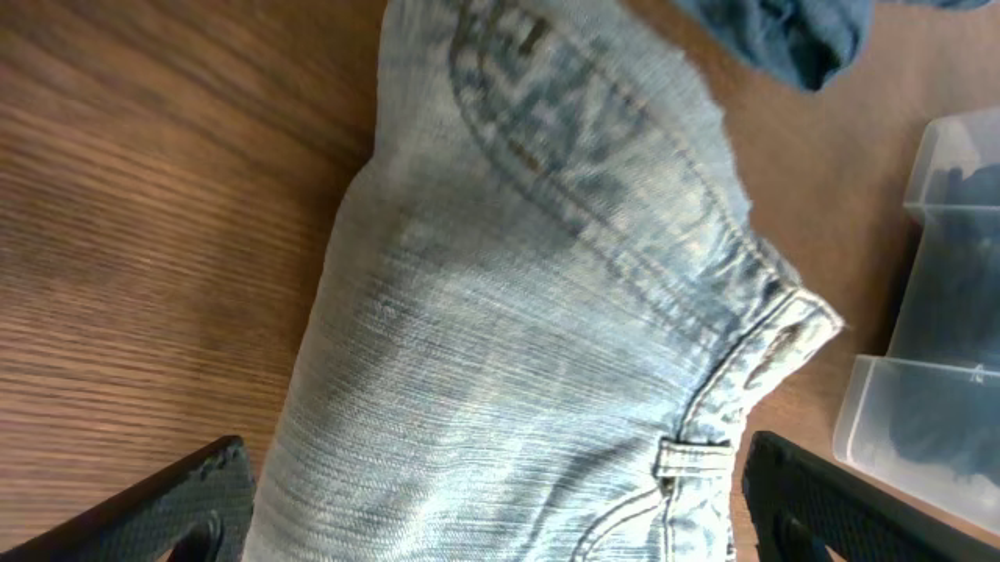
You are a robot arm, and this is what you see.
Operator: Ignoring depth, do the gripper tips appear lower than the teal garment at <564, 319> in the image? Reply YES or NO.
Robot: YES
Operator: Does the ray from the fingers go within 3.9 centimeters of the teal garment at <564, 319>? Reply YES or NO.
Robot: YES
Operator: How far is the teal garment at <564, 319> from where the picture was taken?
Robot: 12.6 centimeters
